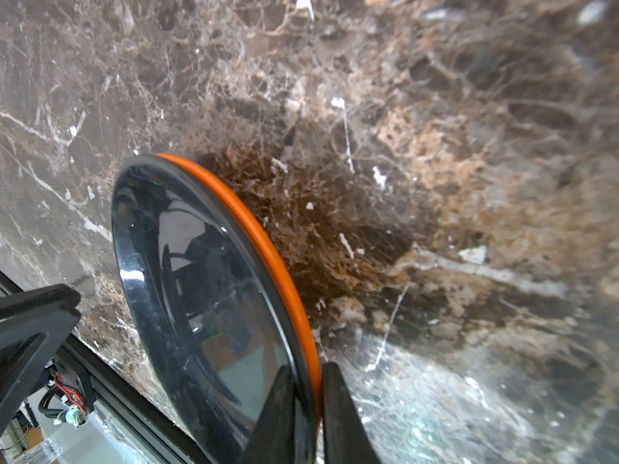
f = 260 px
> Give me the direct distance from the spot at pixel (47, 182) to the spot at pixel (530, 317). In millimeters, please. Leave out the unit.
325
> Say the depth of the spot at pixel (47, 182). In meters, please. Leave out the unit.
0.218
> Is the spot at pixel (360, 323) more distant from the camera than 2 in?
Yes
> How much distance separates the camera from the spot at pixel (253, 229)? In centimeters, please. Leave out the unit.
8.2
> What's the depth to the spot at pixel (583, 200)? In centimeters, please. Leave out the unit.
6.6
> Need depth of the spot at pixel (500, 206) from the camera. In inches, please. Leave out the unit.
2.9
